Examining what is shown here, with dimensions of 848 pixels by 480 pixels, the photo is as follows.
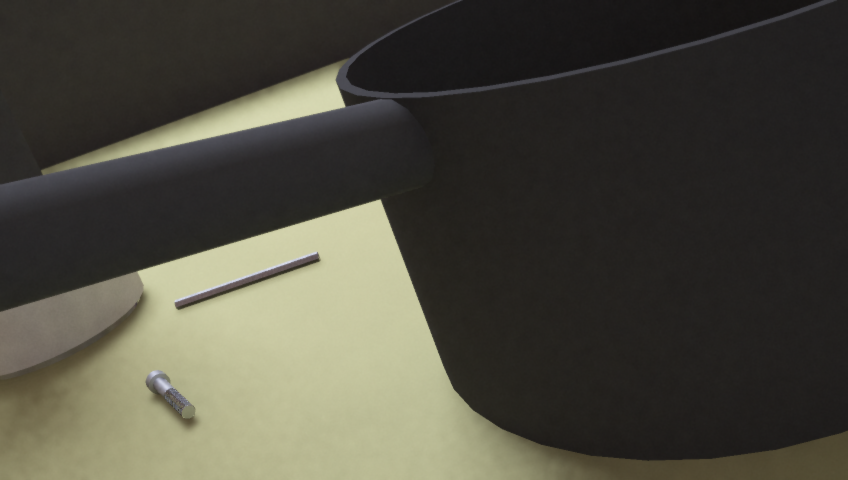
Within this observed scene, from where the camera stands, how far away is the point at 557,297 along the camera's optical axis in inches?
7.58

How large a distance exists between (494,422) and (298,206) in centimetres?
9.2

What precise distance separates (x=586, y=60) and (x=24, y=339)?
254 millimetres

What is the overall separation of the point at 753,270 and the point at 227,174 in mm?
107

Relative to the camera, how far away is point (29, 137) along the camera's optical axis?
2.649ft

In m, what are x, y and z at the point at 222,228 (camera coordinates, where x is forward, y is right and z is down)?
(0.169, -0.039, -0.002)

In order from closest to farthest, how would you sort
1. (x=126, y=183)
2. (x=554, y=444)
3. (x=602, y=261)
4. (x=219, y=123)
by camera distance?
1. (x=126, y=183)
2. (x=602, y=261)
3. (x=554, y=444)
4. (x=219, y=123)

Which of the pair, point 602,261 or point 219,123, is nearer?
point 602,261

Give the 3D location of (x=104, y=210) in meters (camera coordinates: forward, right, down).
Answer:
(0.156, -0.057, -0.005)

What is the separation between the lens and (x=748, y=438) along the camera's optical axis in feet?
0.638

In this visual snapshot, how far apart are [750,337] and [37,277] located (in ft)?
0.461

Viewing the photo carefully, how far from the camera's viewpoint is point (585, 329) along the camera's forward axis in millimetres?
193

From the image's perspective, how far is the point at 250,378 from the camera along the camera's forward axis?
0.995ft

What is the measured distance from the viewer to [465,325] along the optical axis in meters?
0.220

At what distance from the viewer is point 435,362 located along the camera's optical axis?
0.903 ft

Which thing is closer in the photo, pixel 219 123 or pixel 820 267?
pixel 820 267

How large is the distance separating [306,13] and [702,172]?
0.731 metres

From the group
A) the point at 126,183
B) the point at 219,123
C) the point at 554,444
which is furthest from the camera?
the point at 219,123

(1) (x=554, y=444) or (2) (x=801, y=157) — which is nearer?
(2) (x=801, y=157)

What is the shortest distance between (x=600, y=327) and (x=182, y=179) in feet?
0.308

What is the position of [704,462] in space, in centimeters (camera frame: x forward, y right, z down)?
(19.8, 6.4, 5.1)

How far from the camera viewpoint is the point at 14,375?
0.368 meters

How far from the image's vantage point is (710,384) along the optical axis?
190 mm
